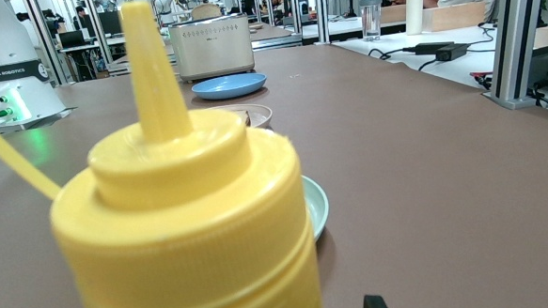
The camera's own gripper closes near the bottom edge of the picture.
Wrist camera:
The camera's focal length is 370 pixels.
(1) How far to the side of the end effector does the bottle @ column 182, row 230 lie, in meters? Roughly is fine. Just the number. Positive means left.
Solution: +0.01
